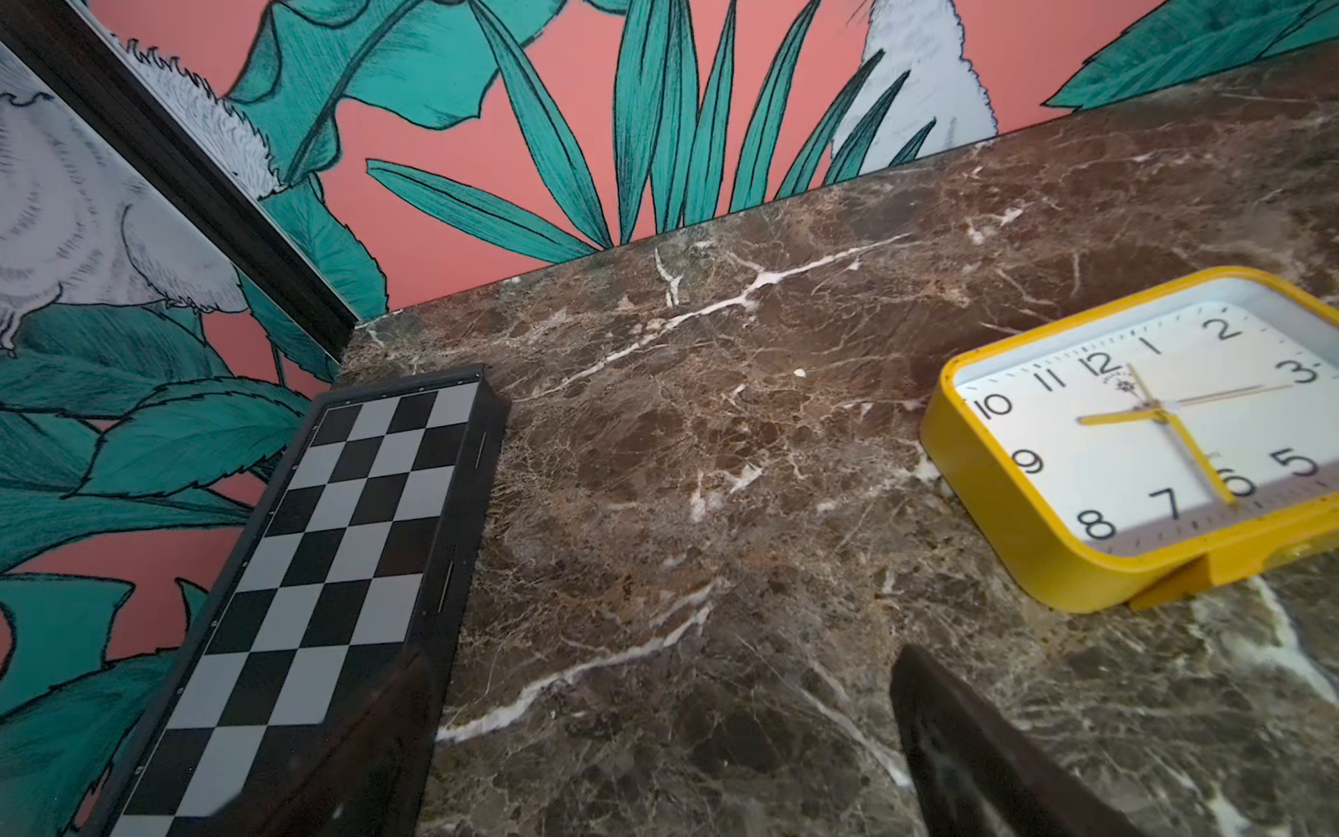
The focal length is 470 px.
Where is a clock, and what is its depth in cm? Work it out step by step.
Location: (1132, 437)
Opposite edges: (1106, 304), (1200, 589)
Apparent size = sqrt((1200 - 1106)^2 + (589 - 304)^2) = 300 px
Actual size: about 11.4 cm
Distance from the camera = focal length * actual size / apparent size = 470 * 11.4 / 300 = 17.9 cm
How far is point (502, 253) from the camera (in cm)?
43.2
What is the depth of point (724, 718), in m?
0.19
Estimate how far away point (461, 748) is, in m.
0.20
